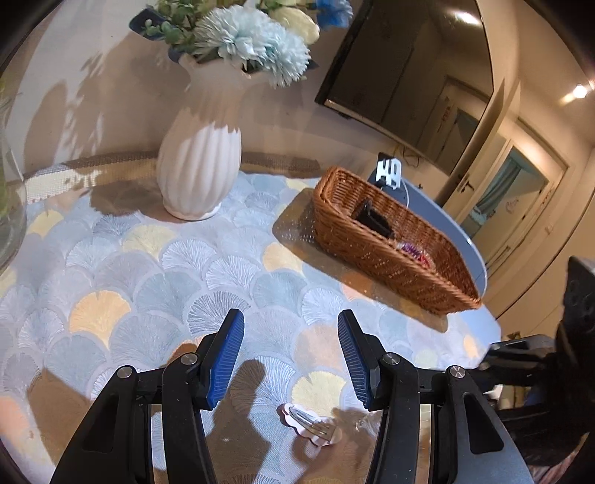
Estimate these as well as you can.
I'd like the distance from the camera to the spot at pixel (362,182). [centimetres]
37.9

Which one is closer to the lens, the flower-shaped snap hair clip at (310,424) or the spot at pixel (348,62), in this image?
flower-shaped snap hair clip at (310,424)

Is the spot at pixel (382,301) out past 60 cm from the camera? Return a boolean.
false

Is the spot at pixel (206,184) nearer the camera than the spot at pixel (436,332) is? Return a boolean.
true

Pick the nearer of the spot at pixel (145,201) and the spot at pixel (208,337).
spot at pixel (208,337)

